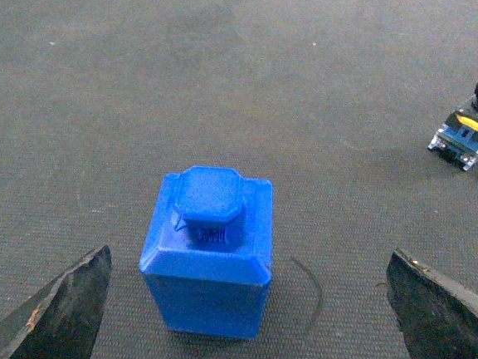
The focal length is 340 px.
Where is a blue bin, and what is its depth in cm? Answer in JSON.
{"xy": [206, 263], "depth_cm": 11.3}
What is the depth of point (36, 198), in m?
0.225
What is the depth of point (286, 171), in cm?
23.8
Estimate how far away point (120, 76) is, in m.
0.323
